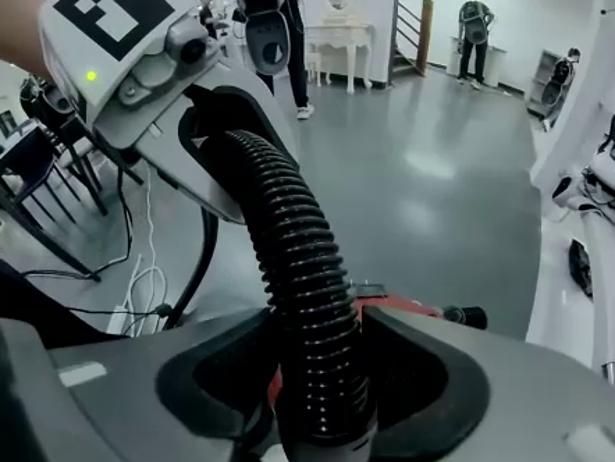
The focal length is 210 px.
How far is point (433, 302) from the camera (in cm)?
66.6
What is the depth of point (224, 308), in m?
0.699
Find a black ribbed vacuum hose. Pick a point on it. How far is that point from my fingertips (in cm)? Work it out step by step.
Where the fingertips would meet: at (306, 302), depth ≈ 10.7 cm
Black ribbed vacuum hose: at (322, 356), depth ≈ 8.2 cm
Forward = object depth − fingertip depth = 8.2 − 10.7 = -2.5 cm
Right of the fingertips ≈ 0.8 cm
Down from the fingertips ≈ 1.5 cm
Total distance = √(forward² + right² + down²) = √((-2.5)² + 0.8² + 1.5²) = 3.0 cm
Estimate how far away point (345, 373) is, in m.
0.081
